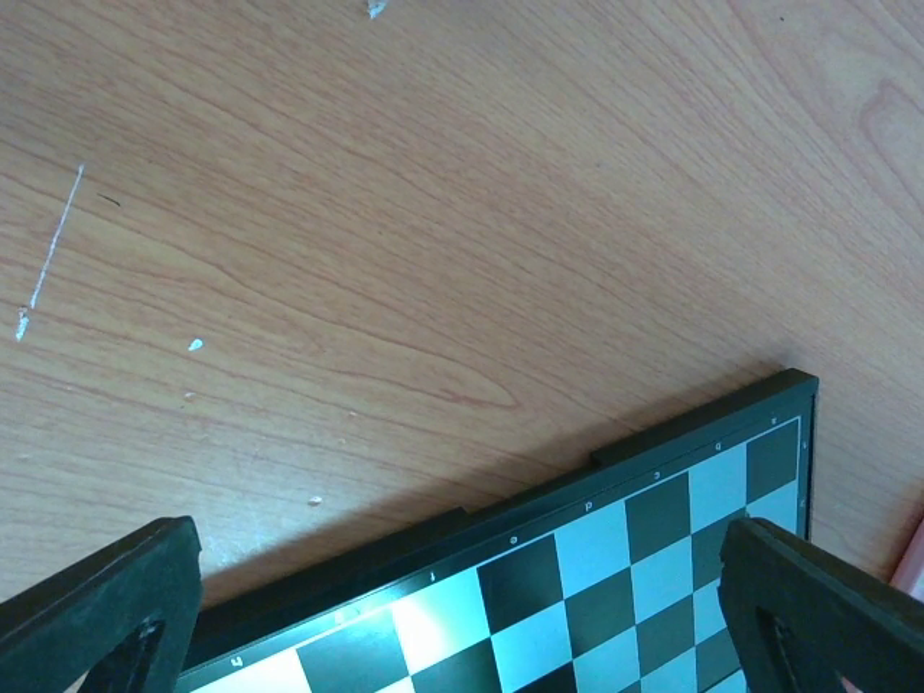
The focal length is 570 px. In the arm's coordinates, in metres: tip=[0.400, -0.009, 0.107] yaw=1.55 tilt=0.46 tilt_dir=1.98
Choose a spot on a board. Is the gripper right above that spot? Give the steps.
Board: at (585, 598)
Going straight down, the gripper lands at: (340, 393)
Gap right in the picture ≈ 0.087 m
Gap up in the picture ≈ -0.090 m
Picture right, in the arm's axes = (cos(yaw), sin(yaw)) = (cos(1.55), sin(1.55)) = (0.021, 1.000)
Picture up, in the arm's axes = (-sin(yaw), cos(yaw)) = (-1.000, 0.021)
Move = gap right · picture right + gap up · picture up = 0.087 · (0.021, 1.000) + (-0.090) · (-1.000, 0.021) = (0.092, 0.085) m
Target = tip + move = (0.400, -0.009) + (0.092, 0.085) = (0.492, 0.076) m
Distance to move = √(0.092² + 0.085²) = 0.125 m
Lined up (within 0.02 m)? 0.125 ≥ 0.02, so no
